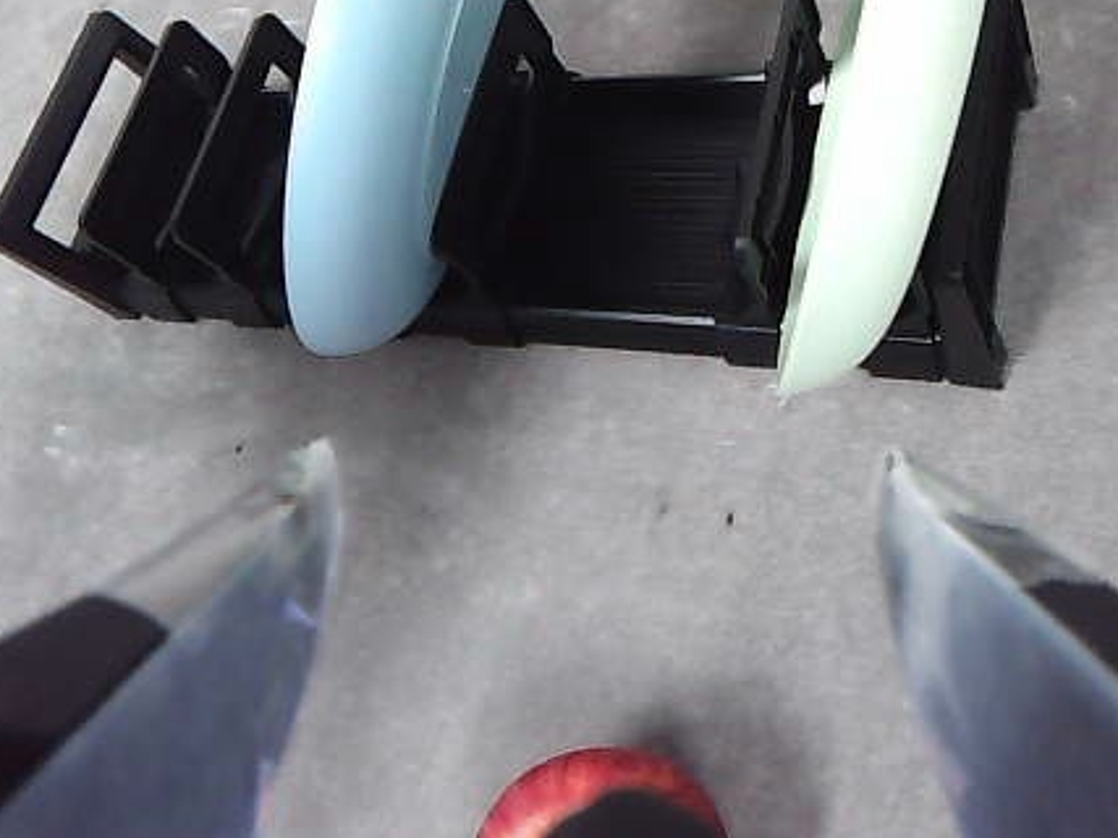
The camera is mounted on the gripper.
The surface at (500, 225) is 1.4 inches above the table.
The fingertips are 9.9 inches off the table.
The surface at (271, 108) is 1.7 inches above the table.
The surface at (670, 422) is 0.0 inches above the table.
